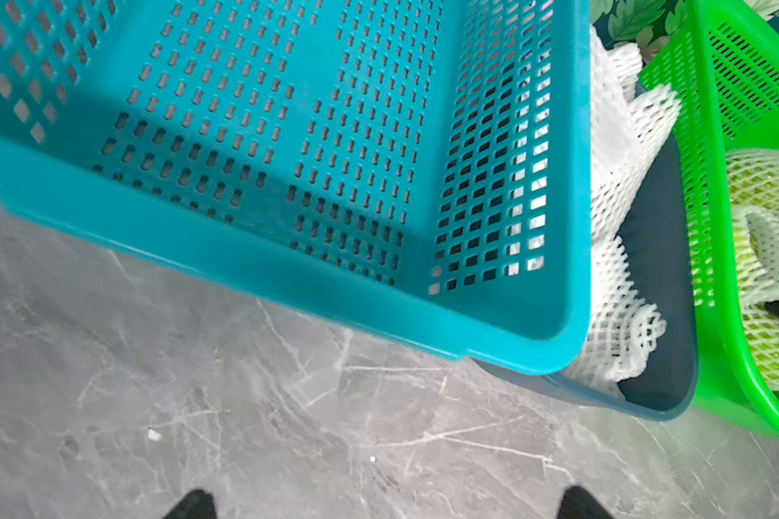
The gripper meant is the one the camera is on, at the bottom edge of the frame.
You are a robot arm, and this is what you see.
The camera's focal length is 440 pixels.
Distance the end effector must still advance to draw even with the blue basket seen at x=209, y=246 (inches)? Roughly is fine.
2 in.
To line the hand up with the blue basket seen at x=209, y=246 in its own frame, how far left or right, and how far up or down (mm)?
Left 53 mm; up 36 mm.
